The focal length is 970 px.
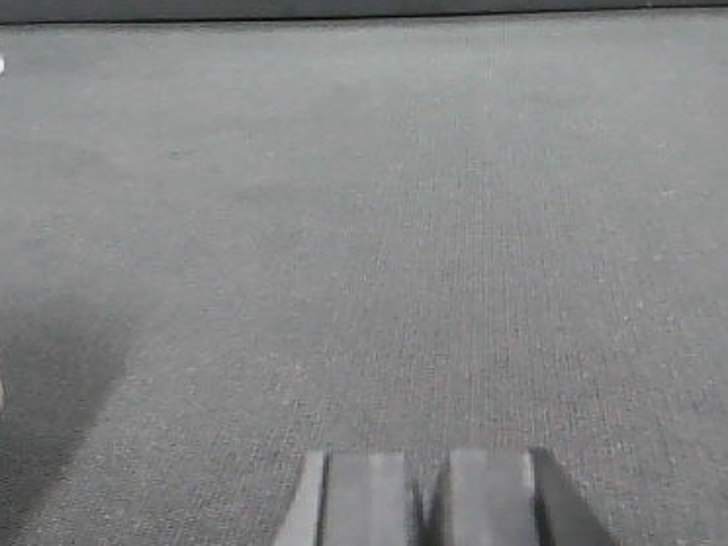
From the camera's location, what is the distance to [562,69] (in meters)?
0.757

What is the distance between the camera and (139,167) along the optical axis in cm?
62.4

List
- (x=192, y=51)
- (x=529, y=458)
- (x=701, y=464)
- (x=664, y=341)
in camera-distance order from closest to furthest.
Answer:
(x=529, y=458)
(x=701, y=464)
(x=664, y=341)
(x=192, y=51)

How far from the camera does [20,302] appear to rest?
472mm

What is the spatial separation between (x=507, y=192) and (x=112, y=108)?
1.136 ft

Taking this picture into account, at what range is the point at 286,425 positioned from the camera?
359mm

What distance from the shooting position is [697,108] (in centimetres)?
64.8

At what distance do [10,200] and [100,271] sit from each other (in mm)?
134

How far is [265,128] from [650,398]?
39.5 centimetres

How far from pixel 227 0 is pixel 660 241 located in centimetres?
63.8

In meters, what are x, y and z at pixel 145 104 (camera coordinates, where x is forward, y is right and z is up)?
(0.750, -0.166, 0.129)

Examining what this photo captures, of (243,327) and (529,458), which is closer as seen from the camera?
(529,458)

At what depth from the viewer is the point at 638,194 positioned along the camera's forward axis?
1.731 feet

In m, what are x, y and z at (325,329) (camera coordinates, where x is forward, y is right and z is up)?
(0.419, -0.016, -0.024)

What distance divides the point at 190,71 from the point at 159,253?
14.36 inches

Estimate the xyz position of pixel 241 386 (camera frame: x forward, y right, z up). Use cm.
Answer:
(38.3, -4.7, -4.4)

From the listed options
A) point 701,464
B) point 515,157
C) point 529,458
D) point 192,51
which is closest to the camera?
point 529,458

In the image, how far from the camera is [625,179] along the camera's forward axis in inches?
21.60

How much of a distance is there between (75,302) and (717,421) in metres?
0.290

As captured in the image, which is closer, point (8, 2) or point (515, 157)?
point (515, 157)

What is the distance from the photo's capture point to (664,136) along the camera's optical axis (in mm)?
606

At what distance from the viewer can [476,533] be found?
0.098 metres

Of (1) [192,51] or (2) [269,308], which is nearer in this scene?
(2) [269,308]
